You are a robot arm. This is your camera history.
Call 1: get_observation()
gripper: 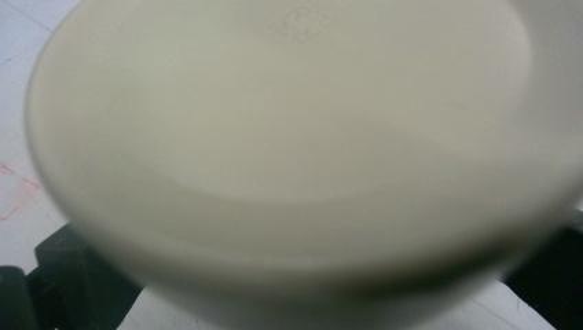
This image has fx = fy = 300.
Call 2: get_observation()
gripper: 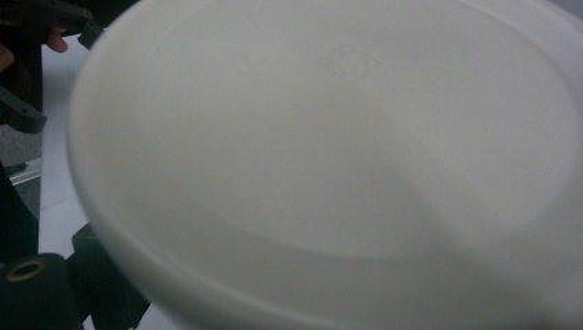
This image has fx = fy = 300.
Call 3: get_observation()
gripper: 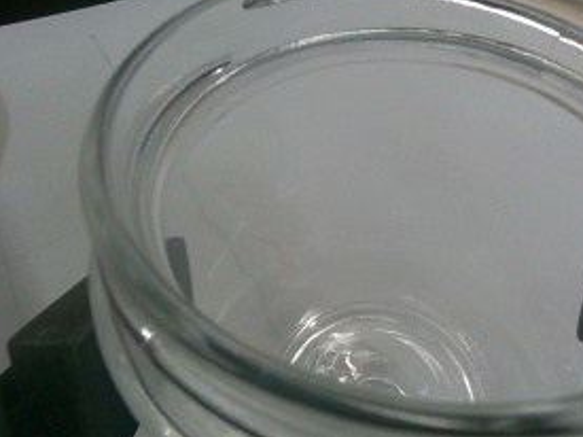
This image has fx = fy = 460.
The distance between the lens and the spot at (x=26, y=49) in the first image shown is twenty-six centimetres.
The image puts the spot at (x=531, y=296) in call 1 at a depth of seven centimetres.
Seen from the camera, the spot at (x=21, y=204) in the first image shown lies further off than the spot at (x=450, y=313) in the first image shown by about seven centimetres.
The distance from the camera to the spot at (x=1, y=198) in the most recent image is twenty-seven centimetres.
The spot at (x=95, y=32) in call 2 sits twenty-six centimetres from the camera.
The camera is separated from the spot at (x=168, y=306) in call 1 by eleven centimetres.
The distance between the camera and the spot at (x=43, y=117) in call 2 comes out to twenty centimetres.
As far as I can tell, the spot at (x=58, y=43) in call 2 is twenty-five centimetres from the camera.
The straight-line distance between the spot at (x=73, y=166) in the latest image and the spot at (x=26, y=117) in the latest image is six centimetres.
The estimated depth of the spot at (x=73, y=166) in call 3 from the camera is twenty-nine centimetres.
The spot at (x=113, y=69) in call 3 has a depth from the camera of thirty-five centimetres.
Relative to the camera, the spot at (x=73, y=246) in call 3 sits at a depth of twenty-four centimetres.
